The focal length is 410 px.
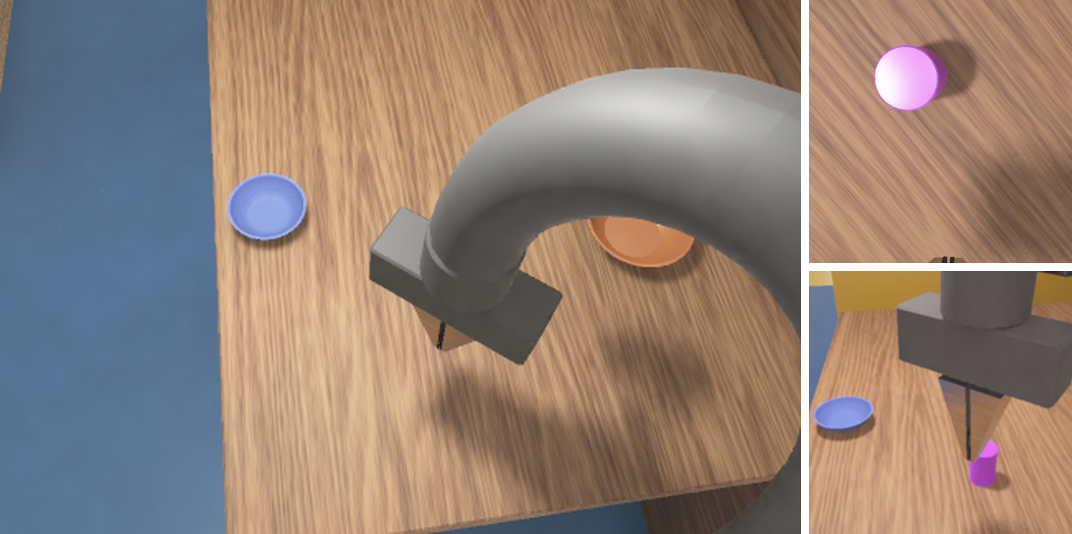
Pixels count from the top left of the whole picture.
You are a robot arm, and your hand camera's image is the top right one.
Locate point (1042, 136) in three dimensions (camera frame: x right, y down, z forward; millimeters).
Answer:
(63, 3, 251)

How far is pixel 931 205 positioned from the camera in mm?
267

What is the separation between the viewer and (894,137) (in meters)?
0.262

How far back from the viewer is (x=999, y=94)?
25.0cm

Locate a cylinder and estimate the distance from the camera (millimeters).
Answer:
(910, 77), 207 millimeters

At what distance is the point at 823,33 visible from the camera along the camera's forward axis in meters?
0.255

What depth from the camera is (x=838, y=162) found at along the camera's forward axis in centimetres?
26.9

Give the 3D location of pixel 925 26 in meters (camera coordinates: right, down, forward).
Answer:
(-0.009, -0.063, 0.248)

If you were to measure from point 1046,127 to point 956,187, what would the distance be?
69 mm

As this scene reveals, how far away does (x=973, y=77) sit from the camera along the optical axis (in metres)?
0.250

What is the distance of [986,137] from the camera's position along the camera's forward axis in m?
0.255

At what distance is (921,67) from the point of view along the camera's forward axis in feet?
0.673
